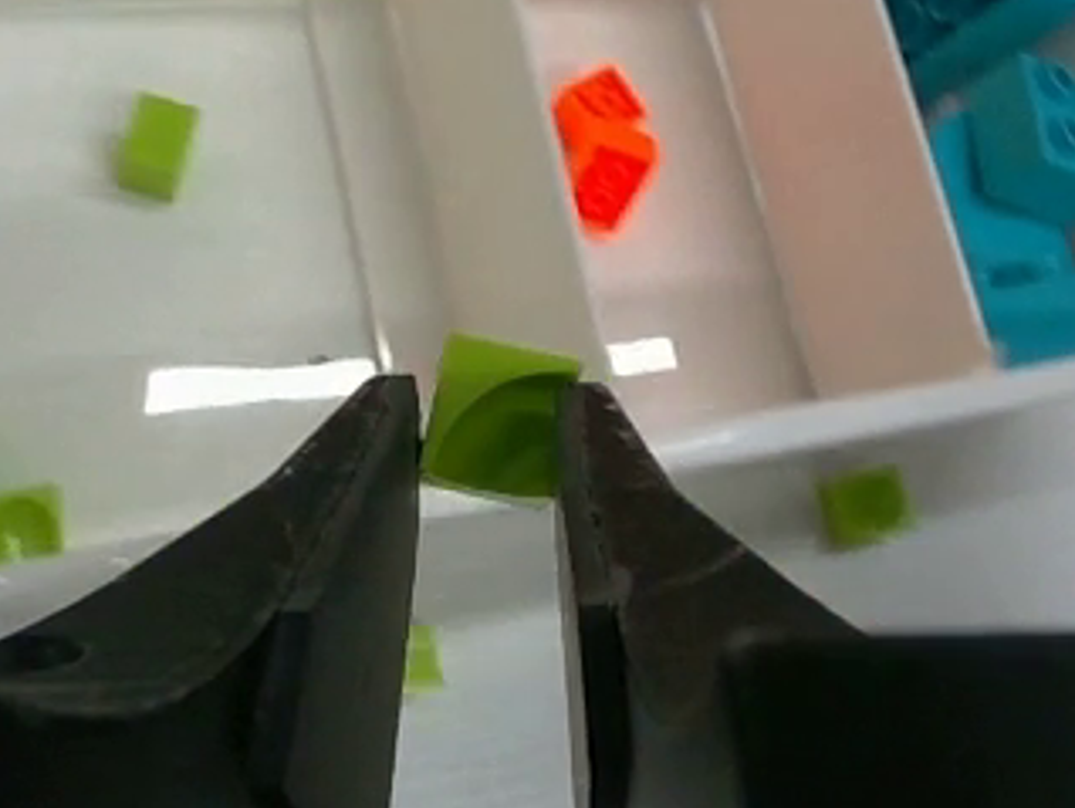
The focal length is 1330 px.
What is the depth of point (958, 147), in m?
0.328
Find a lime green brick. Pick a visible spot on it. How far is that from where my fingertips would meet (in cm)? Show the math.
Where the fingertips would meet: pixel (507, 410), depth ~ 14.9 cm
Lime green brick: pixel (502, 410), depth ~ 14.8 cm
Forward = object depth - fingertip depth = 14.8 - 14.9 = -0.1 cm
Right of the fingertips ~ -0.1 cm
Down from the fingertips ~ 0.0 cm
Straight-line distance = sqrt(forward**2 + right**2 + down**2) = sqrt((-0.1)**2 + (-0.1)**2 + 0.0**2) = 0.1 cm
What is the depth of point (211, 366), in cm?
27.8
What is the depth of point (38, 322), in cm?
26.8
